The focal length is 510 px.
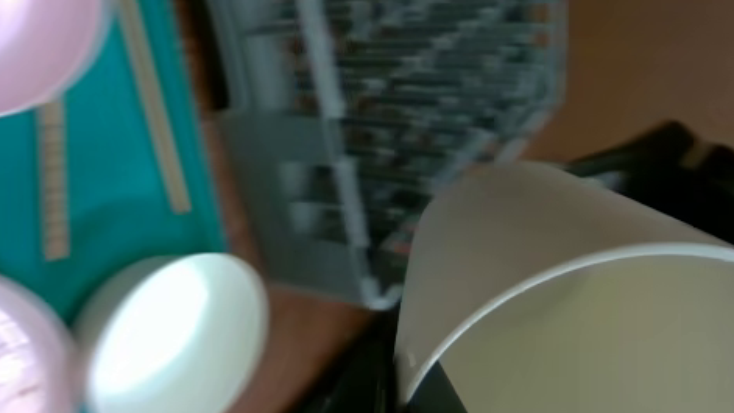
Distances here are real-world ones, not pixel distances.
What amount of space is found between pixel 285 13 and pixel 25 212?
173 mm

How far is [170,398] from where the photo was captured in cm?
32.8

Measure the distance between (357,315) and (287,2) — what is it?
0.37 meters

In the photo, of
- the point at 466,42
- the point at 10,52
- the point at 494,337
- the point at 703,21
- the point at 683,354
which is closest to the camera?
the point at 683,354

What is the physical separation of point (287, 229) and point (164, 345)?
4.39 inches

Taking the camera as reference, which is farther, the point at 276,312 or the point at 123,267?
the point at 276,312

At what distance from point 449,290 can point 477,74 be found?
56.8cm

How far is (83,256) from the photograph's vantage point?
0.983ft

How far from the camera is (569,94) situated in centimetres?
85.1

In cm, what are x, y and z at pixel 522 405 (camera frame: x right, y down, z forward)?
(4.1, 5.2, 13.1)

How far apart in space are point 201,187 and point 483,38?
0.41 meters

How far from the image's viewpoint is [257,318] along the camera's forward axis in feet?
1.18

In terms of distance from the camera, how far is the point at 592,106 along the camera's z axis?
2.748ft

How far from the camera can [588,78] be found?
824 millimetres

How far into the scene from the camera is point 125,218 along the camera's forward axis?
316mm

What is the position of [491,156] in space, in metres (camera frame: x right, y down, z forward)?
(0.144, -0.057, 0.574)

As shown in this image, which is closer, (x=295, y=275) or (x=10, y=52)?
(x=10, y=52)

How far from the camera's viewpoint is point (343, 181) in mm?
329

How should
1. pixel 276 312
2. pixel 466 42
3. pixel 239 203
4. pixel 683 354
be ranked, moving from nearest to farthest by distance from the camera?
pixel 683 354 → pixel 239 203 → pixel 276 312 → pixel 466 42

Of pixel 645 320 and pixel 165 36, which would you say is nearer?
pixel 645 320

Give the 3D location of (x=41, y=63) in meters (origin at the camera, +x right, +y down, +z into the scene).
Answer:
(-0.146, -0.064, 0.231)

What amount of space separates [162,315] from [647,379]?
0.924 feet

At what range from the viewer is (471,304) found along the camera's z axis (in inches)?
3.06
